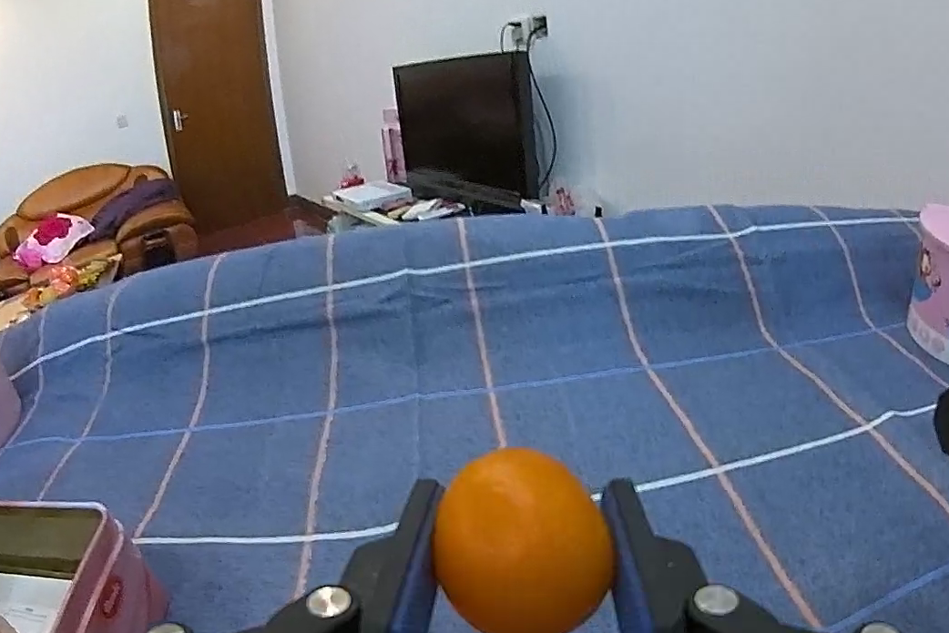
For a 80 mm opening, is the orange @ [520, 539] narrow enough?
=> yes
